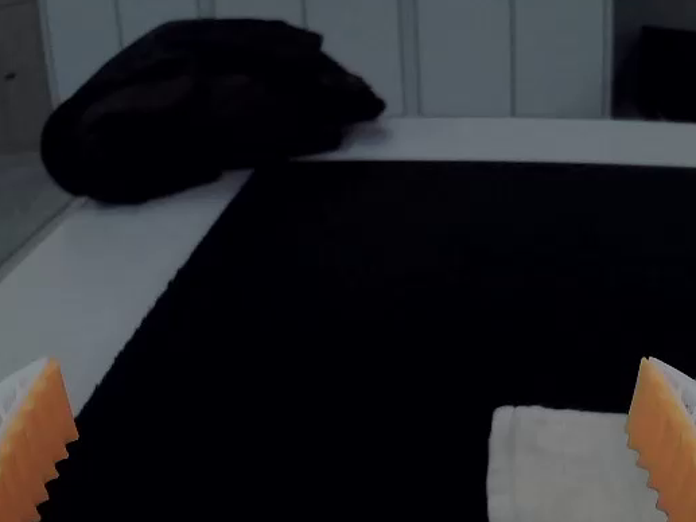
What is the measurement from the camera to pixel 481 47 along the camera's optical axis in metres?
3.34

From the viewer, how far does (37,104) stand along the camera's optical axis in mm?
3831

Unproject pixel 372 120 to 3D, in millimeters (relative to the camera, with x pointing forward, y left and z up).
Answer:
(1115, -37, 214)

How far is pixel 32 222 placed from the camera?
119.79 inches

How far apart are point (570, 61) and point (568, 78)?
90mm

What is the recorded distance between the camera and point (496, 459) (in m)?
0.40

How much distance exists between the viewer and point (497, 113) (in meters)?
3.49

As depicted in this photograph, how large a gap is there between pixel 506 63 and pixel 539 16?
11.38 inches

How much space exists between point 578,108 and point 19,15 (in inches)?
120.07

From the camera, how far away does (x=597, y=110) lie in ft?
11.12

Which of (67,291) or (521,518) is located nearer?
(521,518)

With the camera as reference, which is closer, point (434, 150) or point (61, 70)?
point (434, 150)

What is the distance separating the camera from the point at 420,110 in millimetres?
3532

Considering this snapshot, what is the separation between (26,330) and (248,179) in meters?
0.35

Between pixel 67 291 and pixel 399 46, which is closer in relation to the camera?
pixel 67 291

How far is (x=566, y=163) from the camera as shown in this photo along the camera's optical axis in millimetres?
850

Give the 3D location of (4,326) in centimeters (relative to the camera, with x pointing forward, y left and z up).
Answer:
(59.6, 30.7, -5.9)

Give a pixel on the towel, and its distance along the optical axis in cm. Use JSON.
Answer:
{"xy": [560, 487], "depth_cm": 36.9}
